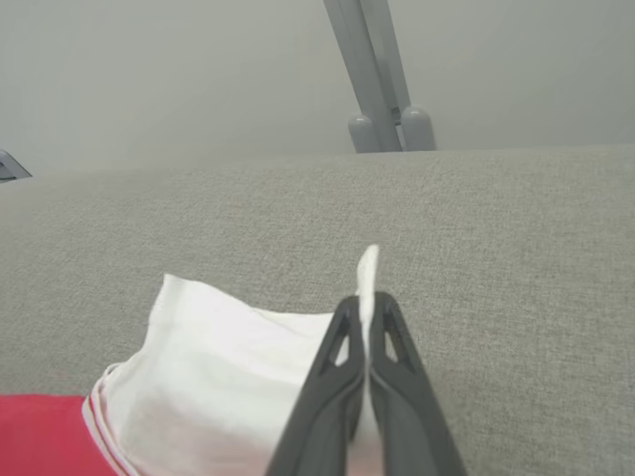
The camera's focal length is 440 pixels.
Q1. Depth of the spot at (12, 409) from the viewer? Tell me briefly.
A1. The spot at (12, 409) lies at roughly 22 centimeters from the camera.

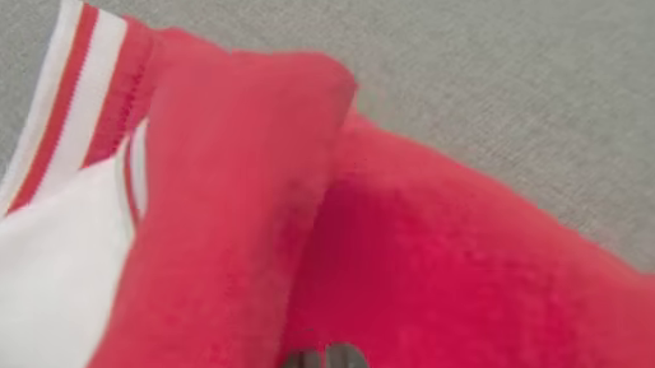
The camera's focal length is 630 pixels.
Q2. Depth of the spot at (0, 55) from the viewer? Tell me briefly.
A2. The spot at (0, 55) lies at roughly 26 centimeters from the camera.

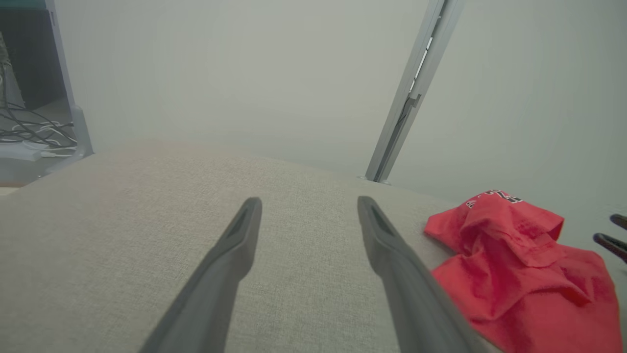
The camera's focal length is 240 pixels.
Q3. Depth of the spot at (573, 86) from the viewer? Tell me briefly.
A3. The spot at (573, 86) lies at roughly 57 centimeters from the camera.

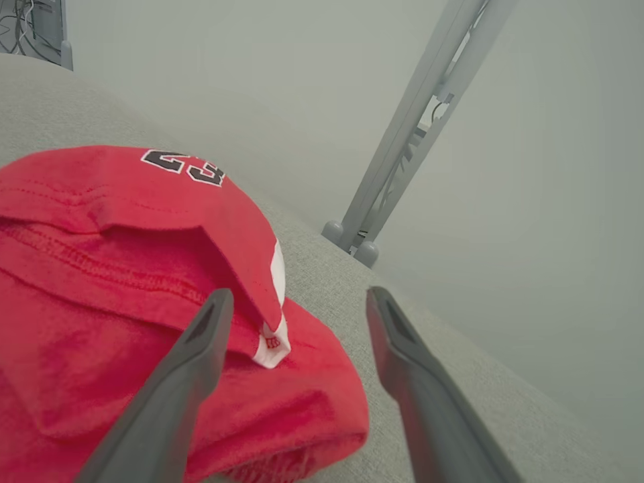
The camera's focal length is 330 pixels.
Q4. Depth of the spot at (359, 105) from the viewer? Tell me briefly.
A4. The spot at (359, 105) lies at roughly 54 centimeters from the camera.

